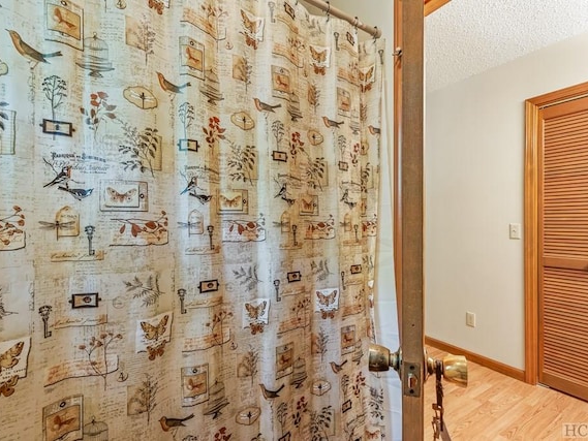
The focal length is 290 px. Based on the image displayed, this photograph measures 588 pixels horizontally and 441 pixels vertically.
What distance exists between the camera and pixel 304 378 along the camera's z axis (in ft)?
3.27

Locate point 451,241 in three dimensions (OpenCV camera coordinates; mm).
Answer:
(1224, 161, 2199)

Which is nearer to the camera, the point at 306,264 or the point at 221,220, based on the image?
the point at 221,220

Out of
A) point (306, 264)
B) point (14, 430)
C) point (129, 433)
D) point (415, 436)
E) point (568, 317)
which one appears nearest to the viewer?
point (415, 436)

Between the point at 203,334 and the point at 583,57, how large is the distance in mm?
2386

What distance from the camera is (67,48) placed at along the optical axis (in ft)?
2.10

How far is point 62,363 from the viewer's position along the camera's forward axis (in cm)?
64

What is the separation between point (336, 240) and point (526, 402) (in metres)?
1.62

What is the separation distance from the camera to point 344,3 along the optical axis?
132 centimetres

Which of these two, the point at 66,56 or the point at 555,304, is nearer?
the point at 66,56

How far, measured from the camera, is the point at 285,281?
0.94 meters

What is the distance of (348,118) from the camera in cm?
110

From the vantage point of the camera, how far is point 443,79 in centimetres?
211

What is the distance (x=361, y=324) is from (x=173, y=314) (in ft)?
2.30

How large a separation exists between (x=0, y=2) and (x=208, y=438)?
3.65 feet

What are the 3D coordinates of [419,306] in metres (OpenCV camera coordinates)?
(0.16, 0.11, 0.35)

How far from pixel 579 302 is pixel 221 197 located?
2.07 m

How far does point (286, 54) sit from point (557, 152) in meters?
1.78

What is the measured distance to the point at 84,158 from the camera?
66 cm

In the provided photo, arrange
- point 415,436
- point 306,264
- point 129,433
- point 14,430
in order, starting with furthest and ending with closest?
point 306,264
point 129,433
point 14,430
point 415,436

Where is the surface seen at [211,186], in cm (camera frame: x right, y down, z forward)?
(-23, -10, 81)

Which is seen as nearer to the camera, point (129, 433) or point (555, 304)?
point (129, 433)

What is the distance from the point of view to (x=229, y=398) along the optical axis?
85 centimetres
